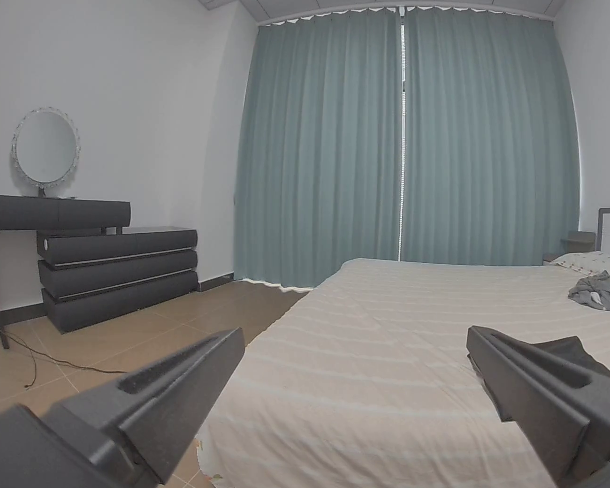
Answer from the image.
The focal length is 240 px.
As far as I can tell, the surface at (294, 33) is 209 centimetres from the camera.
In the real scene, the surface at (518, 194) and the surface at (293, 9) are separated by 295 centimetres, point to point.
Between the surface at (154, 179) and the surface at (294, 33), the distance is 207 centimetres.
